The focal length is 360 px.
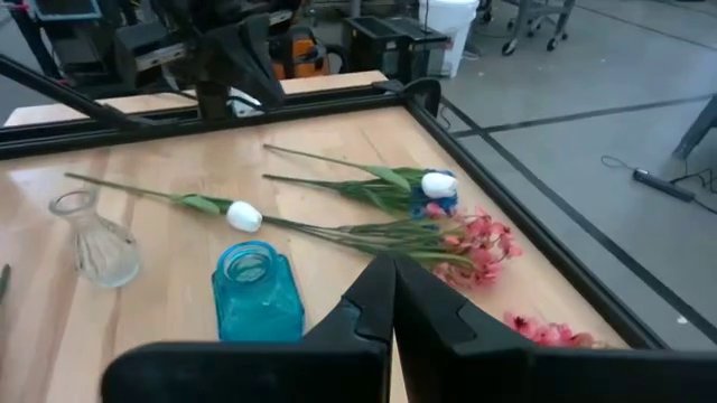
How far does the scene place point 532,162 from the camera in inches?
85.11

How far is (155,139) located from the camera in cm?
62.2

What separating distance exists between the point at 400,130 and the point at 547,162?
1.829m

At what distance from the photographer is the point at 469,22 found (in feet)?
9.053

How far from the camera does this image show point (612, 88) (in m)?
3.016

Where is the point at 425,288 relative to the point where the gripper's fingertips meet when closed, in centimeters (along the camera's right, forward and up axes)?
(0.4, -3.0, 0.0)

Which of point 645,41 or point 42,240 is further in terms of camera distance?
point 645,41

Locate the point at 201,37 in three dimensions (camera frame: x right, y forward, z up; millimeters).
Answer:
(-129, 290, 134)

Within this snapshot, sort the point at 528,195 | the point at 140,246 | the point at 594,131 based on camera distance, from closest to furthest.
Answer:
the point at 140,246
the point at 528,195
the point at 594,131

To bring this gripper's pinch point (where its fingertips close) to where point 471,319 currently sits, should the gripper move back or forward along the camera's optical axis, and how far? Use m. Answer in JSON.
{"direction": "back", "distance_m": 0.044}

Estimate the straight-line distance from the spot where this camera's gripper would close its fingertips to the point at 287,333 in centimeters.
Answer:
21.0

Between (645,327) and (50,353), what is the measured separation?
0.586 metres

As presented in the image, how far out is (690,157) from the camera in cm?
227.8

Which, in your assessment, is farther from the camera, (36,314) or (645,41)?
(645,41)

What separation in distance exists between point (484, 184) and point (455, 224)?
139 millimetres

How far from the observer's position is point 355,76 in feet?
2.794

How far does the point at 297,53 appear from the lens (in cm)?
203.1

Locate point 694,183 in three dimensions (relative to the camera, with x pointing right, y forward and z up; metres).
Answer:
(1.935, 2.075, 0.118)

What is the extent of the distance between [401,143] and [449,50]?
2525 millimetres

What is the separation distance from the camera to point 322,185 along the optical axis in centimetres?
53.7

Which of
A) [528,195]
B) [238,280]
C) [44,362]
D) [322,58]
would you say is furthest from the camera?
[322,58]

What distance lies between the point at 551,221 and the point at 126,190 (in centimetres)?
181.8

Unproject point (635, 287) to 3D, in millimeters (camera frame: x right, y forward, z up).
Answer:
(1167, 1516, -356)

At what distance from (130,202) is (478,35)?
423.4 cm

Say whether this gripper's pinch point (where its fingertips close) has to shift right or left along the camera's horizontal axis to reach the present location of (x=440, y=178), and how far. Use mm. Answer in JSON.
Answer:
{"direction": "right", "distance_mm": 94}

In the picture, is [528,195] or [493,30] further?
[493,30]

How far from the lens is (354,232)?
464mm
